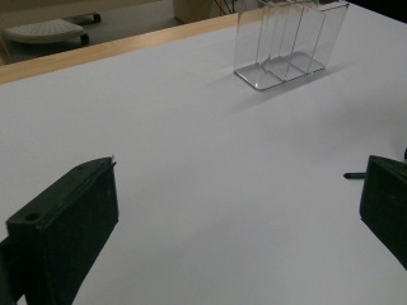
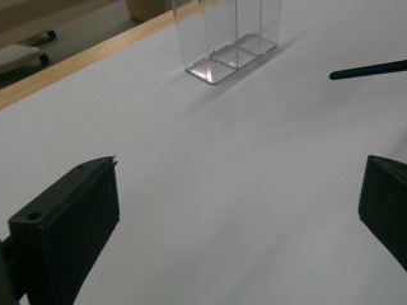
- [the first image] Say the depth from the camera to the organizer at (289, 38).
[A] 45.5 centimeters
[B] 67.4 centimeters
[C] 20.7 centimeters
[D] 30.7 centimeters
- D
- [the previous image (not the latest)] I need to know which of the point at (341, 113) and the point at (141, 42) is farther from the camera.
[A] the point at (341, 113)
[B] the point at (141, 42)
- B
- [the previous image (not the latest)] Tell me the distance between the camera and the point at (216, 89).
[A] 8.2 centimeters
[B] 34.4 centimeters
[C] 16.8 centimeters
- B
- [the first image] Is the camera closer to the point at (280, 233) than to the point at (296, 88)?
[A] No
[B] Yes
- B
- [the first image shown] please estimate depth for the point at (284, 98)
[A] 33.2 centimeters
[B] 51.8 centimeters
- A
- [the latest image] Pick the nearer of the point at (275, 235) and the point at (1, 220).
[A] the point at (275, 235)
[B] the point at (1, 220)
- A
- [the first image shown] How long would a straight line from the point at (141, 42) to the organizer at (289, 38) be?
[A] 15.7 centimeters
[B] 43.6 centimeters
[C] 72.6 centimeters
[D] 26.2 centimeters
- D
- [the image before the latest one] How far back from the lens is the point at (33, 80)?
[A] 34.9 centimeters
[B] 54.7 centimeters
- A
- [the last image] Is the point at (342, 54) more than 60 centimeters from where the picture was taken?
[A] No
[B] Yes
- A
